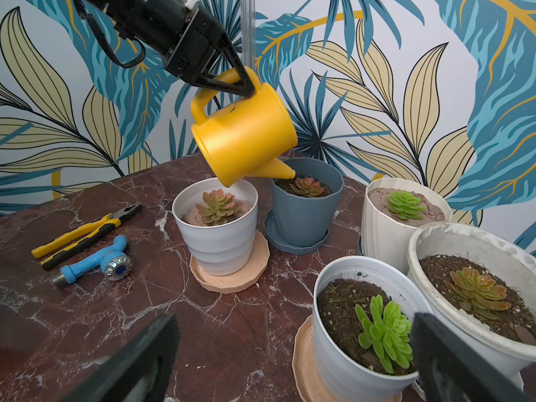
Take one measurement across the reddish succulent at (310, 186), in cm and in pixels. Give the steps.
True span ≈ 6.2 cm
Edge pixels: (290, 185), (323, 188)
Apparent span = sqrt((323 - 290)^2 + (188 - 185)^2) = 33 px
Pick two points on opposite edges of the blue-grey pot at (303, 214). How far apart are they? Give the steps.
True span ≈ 11.6 cm
Edge pixels: (271, 190), (334, 212)
Apparent span = sqrt((334 - 271)^2 + (212 - 190)^2) = 67 px
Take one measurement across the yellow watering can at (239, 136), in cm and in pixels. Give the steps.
True span ≈ 11.7 cm
Edge pixels: (203, 154), (288, 113)
Apparent span = sqrt((288 - 203)^2 + (154 - 113)^2) = 94 px
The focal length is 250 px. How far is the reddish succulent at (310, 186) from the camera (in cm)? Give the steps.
Distance = focal length * true span / apparent span = 250 * 6.2 / 33 = 47.0 cm
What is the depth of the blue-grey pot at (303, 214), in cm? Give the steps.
Distance = focal length * true span / apparent span = 250 * 11.6 / 67 = 43.3 cm
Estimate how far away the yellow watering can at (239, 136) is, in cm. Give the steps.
Distance = focal length * true span / apparent span = 250 * 11.7 / 94 = 31.1 cm
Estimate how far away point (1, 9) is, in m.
0.44
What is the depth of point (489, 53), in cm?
46.0
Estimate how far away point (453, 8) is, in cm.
47.3
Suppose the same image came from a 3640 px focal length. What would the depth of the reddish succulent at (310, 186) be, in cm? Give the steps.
Distance = focal length * true span / apparent span = 3640 * 6.2 / 33 = 683.9 cm
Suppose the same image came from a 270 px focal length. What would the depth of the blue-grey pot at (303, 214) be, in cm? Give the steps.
Distance = focal length * true span / apparent span = 270 * 11.6 / 67 = 46.7 cm
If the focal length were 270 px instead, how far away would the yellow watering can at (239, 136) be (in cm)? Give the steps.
Distance = focal length * true span / apparent span = 270 * 11.7 / 94 = 33.6 cm
